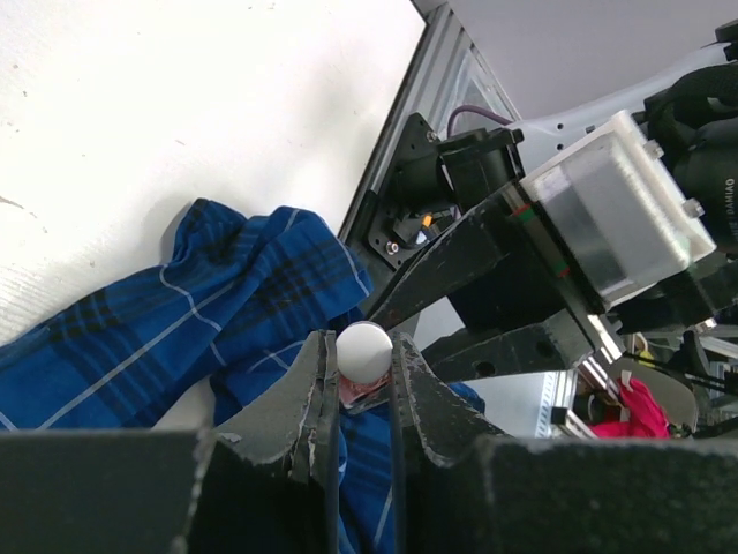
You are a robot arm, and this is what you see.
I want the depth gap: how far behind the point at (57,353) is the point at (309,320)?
About 9.8 cm.
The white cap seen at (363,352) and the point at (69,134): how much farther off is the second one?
The point at (69,134) sits 20.3 cm further back.
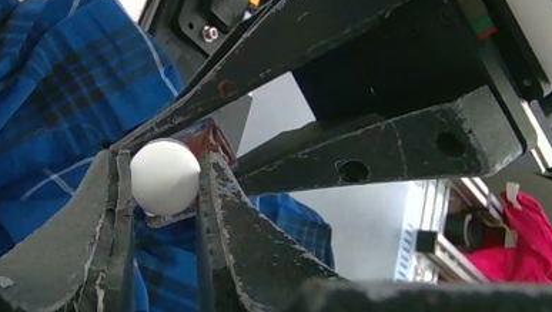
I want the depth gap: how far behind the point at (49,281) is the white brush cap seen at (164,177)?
About 5.5 cm.
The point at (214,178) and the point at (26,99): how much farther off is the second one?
The point at (26,99) sits 20.9 cm further back.
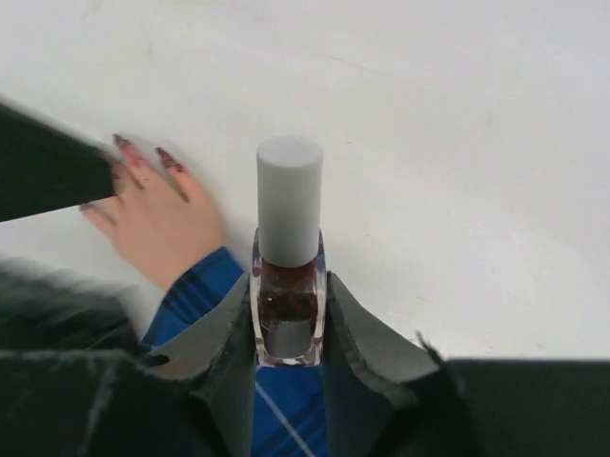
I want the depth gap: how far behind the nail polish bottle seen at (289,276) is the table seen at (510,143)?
About 25.3 cm.
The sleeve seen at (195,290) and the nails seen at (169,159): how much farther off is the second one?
The nails seen at (169,159) sits 6.1 cm further back.
